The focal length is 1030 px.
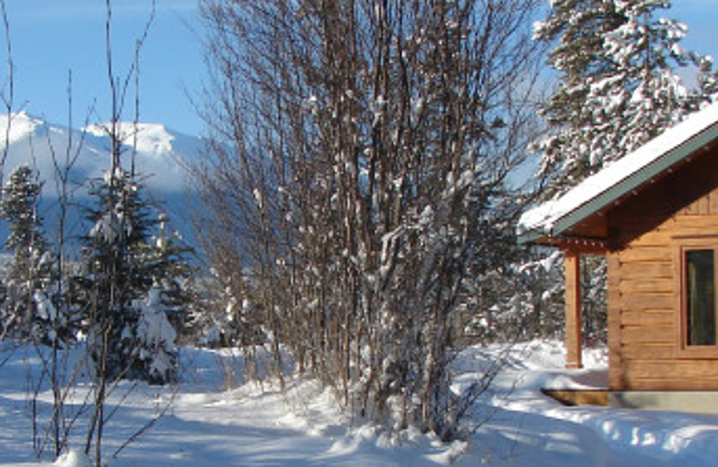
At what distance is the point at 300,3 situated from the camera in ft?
34.0

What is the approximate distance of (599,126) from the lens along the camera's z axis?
97.8 feet

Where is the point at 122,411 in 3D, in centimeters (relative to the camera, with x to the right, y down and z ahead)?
(-205, 153, 873)

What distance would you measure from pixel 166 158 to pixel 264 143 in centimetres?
290

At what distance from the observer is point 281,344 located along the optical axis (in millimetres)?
13506

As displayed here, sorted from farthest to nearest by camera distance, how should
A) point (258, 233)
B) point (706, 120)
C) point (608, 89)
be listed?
point (608, 89), point (706, 120), point (258, 233)

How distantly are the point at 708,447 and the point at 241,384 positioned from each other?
5921 millimetres

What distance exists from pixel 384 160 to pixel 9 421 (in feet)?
13.5

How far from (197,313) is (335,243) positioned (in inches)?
673

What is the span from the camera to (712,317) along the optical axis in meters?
15.9

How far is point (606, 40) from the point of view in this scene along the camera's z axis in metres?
30.4

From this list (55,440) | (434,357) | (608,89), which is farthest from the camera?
(608,89)

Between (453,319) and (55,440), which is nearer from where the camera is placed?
(55,440)

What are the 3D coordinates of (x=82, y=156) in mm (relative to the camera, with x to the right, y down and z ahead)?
(-1740, -483, 6497)

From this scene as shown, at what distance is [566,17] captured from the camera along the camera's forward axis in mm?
31908

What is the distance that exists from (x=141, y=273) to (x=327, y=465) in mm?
14790

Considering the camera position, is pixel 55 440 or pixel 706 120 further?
pixel 706 120

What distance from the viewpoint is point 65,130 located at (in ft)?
20.8

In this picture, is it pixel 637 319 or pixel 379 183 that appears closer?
pixel 379 183

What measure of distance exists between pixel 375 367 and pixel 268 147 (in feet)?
11.4

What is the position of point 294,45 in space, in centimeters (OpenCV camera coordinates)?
(-65, -185, 1044)

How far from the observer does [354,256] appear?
376 inches

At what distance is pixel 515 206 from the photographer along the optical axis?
10.4 meters
